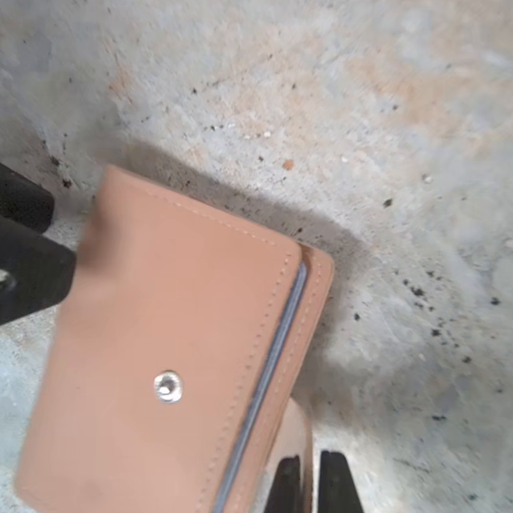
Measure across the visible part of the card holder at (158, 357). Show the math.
Real size ≈ 8.3 cm
Edges: (50, 350), (300, 433)
Size in pixels = √((300 − 50)² + (433 − 350)²) = 263 px
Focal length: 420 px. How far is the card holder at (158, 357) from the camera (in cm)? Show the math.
Distance = focal length × real size ÷ size in pixels = 420 × 8.3 ÷ 263 = 13.3 cm
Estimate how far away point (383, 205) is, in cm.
14.0
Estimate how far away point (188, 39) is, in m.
0.15
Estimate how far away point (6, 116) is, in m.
0.16
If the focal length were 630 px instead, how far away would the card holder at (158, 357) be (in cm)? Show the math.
Distance = focal length × real size ÷ size in pixels = 630 × 8.3 ÷ 263 = 19.9 cm
